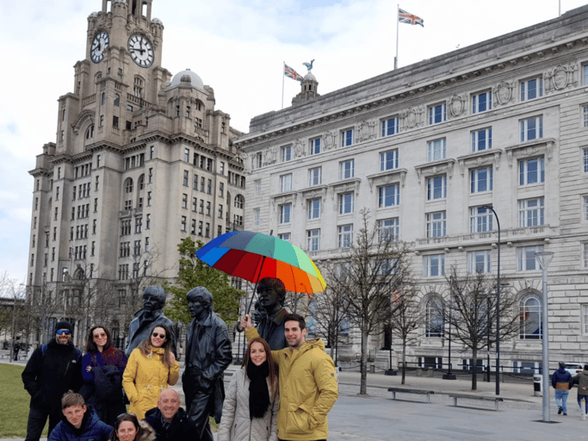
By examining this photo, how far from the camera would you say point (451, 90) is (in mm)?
55621

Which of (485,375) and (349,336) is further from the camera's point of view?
(349,336)

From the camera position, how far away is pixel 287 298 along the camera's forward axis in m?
56.3

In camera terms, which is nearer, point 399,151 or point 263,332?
point 263,332

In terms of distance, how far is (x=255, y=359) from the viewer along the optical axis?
696 cm

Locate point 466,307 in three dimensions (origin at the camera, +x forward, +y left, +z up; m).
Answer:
(40.29, -10.47, -5.31)

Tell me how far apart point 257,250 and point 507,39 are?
5003 centimetres

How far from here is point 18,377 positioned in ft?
103

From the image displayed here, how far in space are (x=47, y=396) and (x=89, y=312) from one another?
5631 centimetres

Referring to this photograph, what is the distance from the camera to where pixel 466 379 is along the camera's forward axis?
4655 cm

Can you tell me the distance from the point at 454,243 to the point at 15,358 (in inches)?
1514

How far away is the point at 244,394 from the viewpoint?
7.05 metres

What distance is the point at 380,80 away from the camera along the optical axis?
6171 cm

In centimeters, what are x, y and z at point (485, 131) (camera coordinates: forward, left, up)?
(5349, -1544, 720)

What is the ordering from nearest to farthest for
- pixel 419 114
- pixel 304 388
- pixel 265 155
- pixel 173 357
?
pixel 304 388, pixel 173 357, pixel 419 114, pixel 265 155

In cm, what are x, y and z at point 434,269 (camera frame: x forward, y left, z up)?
(5481, -1160, -402)

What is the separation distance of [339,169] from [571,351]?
89.7 feet

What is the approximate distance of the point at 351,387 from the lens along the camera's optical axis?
35.4 m

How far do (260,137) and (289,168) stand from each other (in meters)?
5.52

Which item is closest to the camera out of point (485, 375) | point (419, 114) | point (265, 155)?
point (485, 375)

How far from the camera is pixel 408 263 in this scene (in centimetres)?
4559

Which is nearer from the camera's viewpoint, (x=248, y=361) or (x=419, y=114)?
(x=248, y=361)

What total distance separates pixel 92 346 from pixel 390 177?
2033 inches
